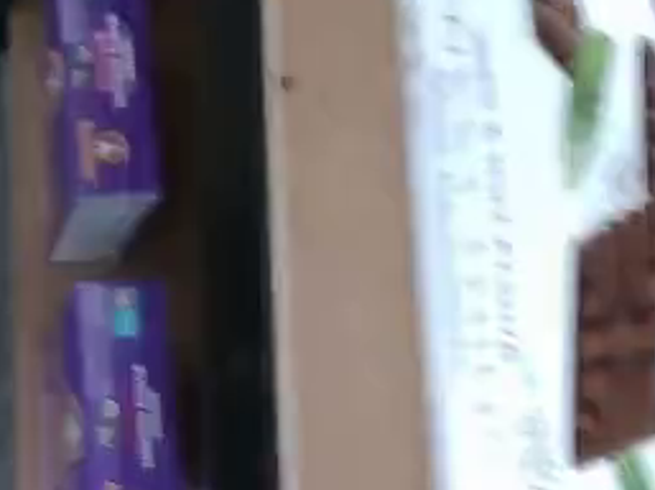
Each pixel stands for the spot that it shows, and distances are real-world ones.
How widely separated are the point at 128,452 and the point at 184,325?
252 millimetres

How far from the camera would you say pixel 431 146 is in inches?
12.29

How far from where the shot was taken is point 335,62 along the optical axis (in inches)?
12.89

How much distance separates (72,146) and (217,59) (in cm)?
43.4

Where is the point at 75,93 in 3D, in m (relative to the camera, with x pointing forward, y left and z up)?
(0.784, 0.130, 0.078)

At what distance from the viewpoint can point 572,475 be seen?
0.821 ft

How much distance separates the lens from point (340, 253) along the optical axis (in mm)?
319

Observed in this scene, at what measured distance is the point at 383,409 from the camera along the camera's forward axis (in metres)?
0.315

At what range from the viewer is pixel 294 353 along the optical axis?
1.025 feet

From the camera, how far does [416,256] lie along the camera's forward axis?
32.4cm

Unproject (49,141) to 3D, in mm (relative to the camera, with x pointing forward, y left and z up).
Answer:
(903, 165, 61)

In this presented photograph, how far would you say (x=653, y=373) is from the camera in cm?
22.3

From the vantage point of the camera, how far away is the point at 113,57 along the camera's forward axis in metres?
0.792

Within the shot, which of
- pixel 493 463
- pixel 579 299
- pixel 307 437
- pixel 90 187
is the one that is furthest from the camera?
pixel 90 187

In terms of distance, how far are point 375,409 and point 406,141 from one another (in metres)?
0.057

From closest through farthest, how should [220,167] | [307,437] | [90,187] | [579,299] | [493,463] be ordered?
[579,299]
[493,463]
[307,437]
[220,167]
[90,187]

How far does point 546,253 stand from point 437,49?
0.067 meters

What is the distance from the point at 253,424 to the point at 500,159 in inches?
3.70

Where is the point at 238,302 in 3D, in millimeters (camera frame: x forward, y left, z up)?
(347, 20, -13)

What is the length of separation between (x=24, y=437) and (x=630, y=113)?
784 mm

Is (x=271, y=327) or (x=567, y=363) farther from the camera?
(x=271, y=327)

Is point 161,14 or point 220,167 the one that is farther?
point 161,14

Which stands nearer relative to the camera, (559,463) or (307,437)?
(559,463)
